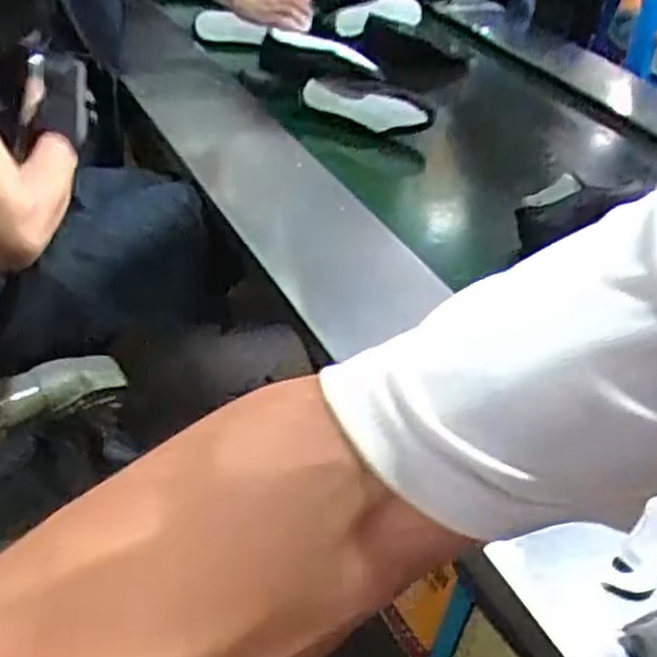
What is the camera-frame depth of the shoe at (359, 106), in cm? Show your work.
Edge pixels: (307, 81), (428, 127)
Physical span across the line of sight ≈ 25.5 cm
Apparent span = √((428 - 307)² + (127 - 81)²) = 129 px
Focal length ≈ 750 px
Depth = focal length · physical span / apparent span = 750 · 25.5 / 129 = 148.3 cm
